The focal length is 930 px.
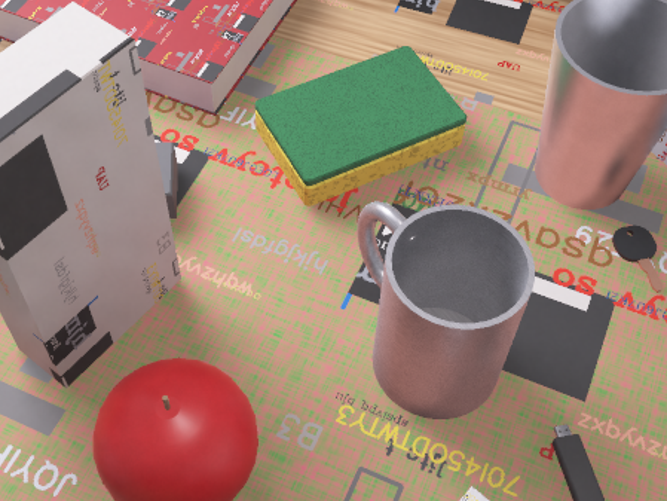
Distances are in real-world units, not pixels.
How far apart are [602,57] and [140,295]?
1.001 feet

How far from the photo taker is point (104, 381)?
50.6 centimetres

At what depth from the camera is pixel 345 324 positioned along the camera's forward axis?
1.743ft

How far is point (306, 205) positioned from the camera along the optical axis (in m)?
0.576

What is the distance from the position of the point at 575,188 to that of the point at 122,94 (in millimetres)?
288

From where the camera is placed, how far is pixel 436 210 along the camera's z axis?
1.501 ft

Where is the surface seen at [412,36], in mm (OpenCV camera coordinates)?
(56, -153, 669)

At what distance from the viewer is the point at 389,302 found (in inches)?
17.44

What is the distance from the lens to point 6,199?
0.379 meters

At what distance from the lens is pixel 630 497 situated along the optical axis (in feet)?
1.571

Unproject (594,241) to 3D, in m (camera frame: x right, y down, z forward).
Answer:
(0.158, -0.005, 0.569)

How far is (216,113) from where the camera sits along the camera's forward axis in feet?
2.029

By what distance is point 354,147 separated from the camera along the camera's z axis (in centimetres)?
57.1

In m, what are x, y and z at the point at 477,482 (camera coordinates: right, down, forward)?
(0.074, 0.119, 0.481)
